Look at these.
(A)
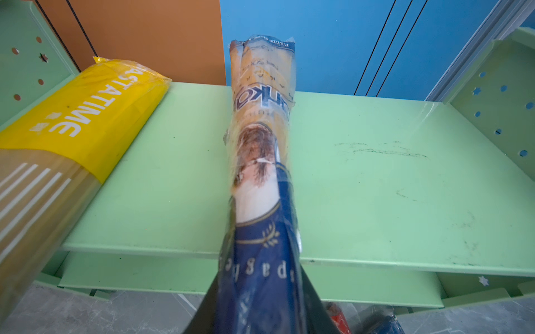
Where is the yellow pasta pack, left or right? left
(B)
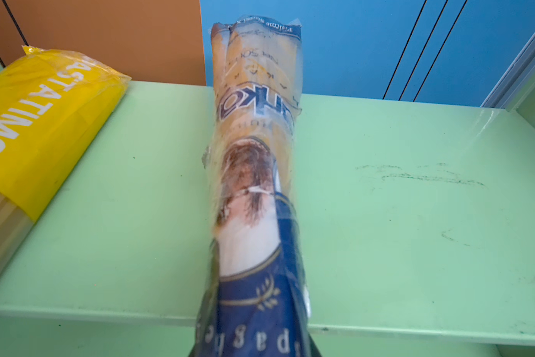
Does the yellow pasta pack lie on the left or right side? left
